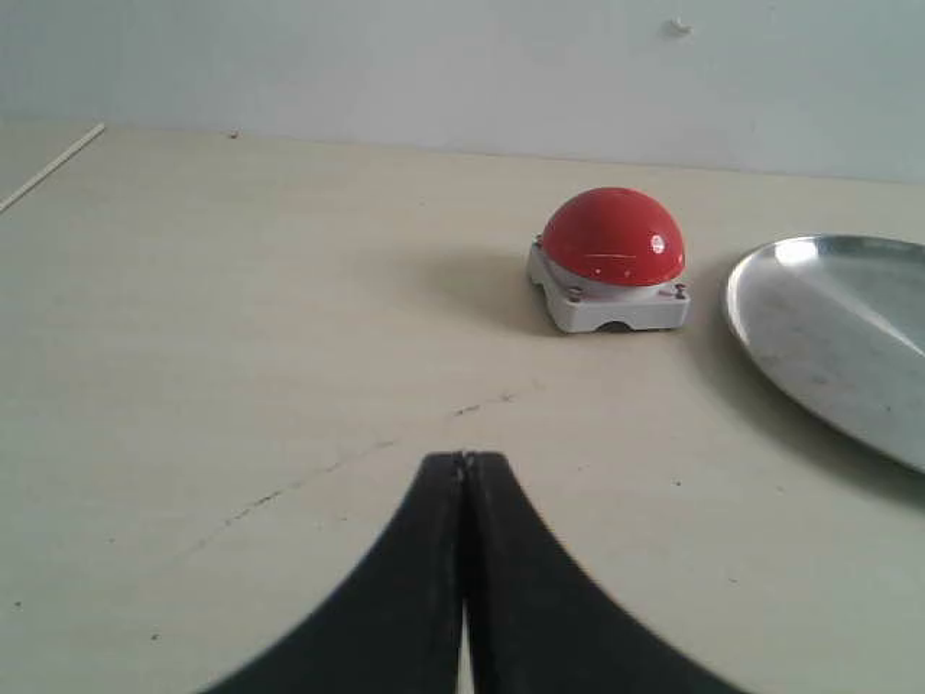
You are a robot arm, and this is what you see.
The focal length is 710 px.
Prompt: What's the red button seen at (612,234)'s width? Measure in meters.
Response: Around 0.090 meters, I'd say.

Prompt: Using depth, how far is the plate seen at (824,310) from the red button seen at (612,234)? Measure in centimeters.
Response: It comes to 17.5 centimeters.

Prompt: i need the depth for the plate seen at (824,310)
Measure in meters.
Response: Looks like 0.502 meters.

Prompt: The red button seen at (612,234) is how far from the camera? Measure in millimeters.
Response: It's about 446 millimeters away.

